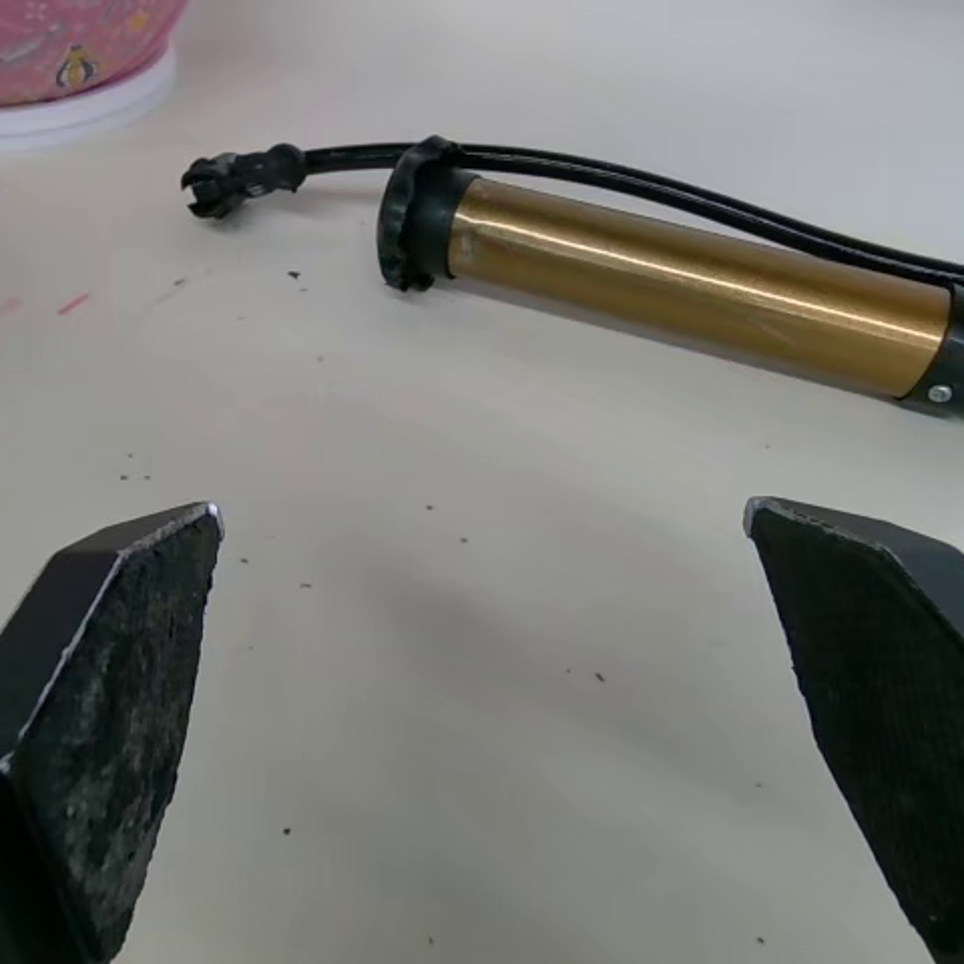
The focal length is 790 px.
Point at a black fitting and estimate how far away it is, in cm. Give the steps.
Position in the image: (219, 181)
Edges: (193, 192), (307, 166)
Size in the image = sqrt((307 - 193)**2 + (192 - 166)**2) = 117 px
Real size ~ 4.2 cm
Depth = focal length * real size / size in the image = 790 * 4.2 / 117 = 28.4 cm
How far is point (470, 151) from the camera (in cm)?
25.5
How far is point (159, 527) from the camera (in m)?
0.086
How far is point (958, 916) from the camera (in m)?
0.064
